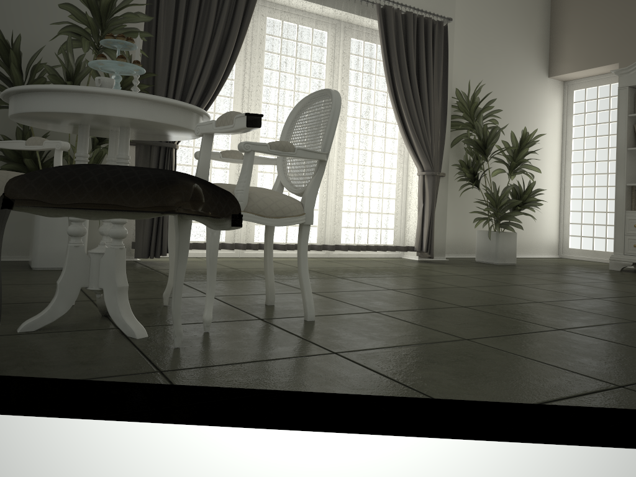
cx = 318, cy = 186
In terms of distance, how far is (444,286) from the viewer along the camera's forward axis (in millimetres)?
3787

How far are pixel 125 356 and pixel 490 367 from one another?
1.15 metres

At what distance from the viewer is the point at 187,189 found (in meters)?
1.80

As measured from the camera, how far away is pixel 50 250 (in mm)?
3603

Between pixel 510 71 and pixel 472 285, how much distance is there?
13.9 ft

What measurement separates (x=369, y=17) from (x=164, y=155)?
8.74 ft

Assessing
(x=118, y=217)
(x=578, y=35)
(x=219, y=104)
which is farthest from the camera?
(x=578, y=35)

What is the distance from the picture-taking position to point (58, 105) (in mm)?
1748

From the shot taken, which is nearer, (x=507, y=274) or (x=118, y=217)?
(x=118, y=217)

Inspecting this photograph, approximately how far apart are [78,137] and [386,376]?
1.37 metres

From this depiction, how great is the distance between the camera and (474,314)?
2.73 m

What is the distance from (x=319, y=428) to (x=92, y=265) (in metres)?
1.07

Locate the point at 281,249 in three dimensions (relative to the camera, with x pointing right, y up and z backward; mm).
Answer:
(-333, -575, -5026)

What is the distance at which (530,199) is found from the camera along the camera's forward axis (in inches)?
238

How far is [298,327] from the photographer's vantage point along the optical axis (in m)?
2.22

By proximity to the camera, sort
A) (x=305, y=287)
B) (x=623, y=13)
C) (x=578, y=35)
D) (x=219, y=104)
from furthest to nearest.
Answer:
(x=578, y=35), (x=623, y=13), (x=219, y=104), (x=305, y=287)

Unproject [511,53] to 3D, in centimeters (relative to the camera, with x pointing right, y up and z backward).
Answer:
(256, 176, -726)

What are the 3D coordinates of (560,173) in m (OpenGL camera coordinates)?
(3.43, 0.18, -7.76)

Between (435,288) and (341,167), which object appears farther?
(341,167)

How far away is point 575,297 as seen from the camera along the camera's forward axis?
3.59 m

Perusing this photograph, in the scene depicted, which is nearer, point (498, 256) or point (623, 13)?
point (498, 256)

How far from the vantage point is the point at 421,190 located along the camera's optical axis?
225 inches

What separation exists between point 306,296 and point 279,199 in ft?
1.46
